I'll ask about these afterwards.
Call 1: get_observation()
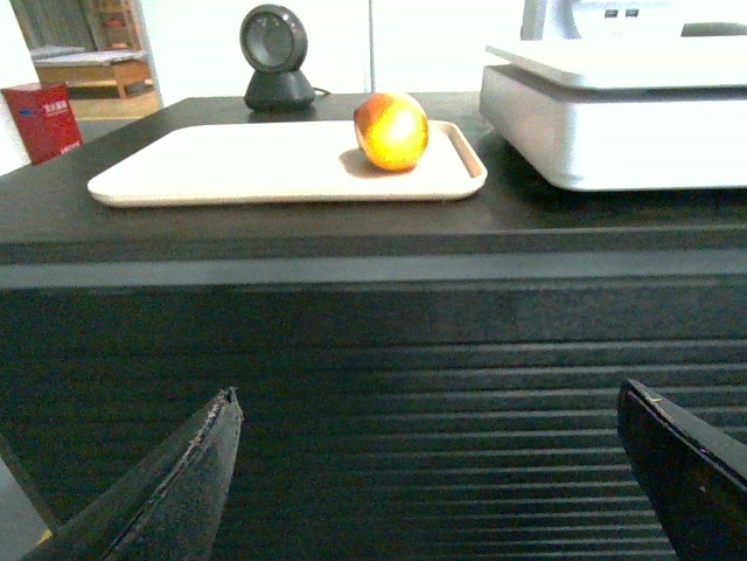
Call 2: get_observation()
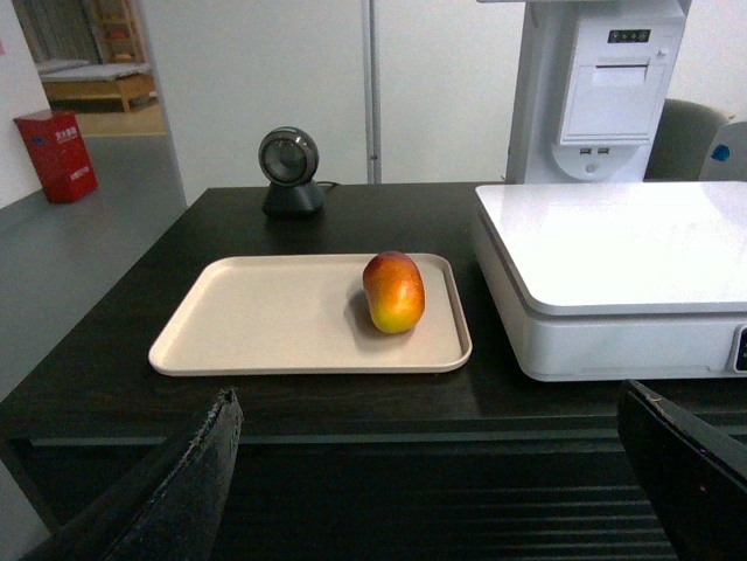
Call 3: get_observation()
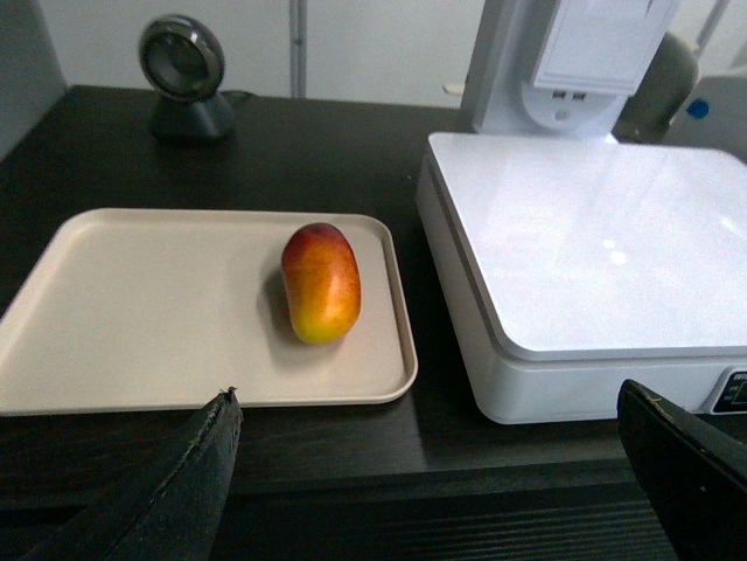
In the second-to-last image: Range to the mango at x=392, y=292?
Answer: Roughly 17.7 in from the viewpoint.
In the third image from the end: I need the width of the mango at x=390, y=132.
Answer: I'd estimate 2.4 in.
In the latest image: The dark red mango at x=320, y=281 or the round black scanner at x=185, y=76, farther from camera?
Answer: I'd go with the round black scanner.
